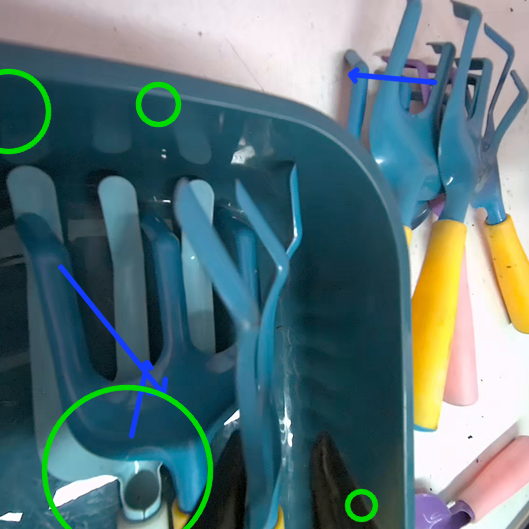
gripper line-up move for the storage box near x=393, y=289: right 1.6in, then up 1.4in
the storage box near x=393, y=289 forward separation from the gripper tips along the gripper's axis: 1.3in
